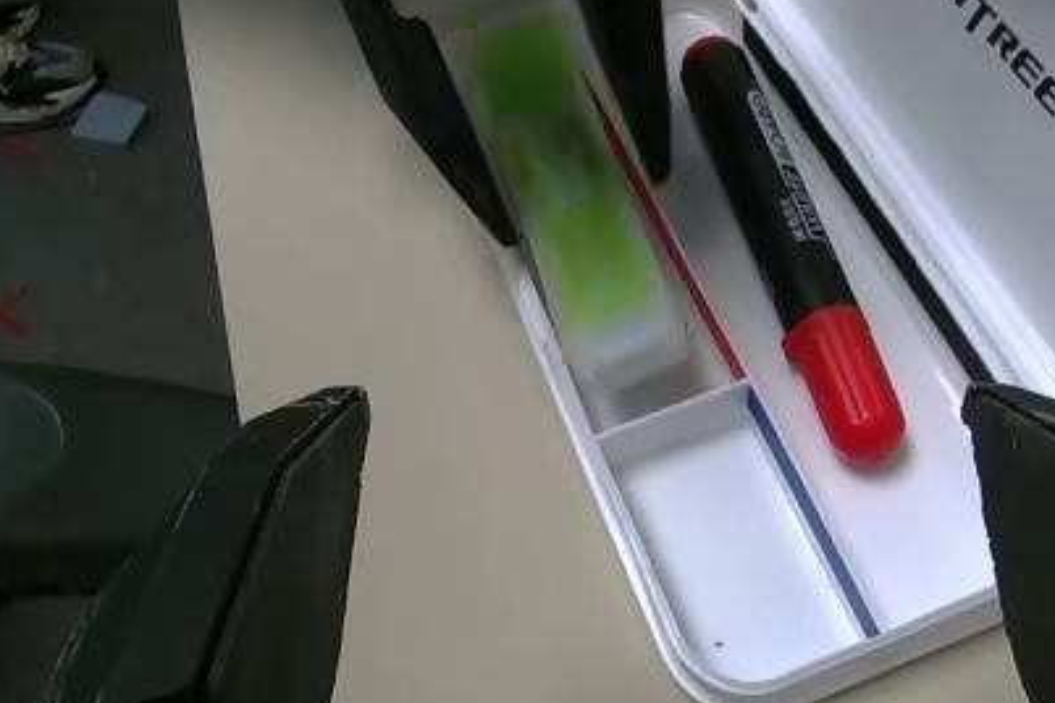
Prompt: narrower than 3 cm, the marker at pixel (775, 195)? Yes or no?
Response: Yes.

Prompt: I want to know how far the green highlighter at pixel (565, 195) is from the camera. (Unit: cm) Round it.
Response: About 23 cm from the camera.

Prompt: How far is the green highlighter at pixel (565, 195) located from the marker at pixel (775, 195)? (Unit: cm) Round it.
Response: Best guess: 5 cm.

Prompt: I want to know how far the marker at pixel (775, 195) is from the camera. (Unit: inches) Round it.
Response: 9 in.

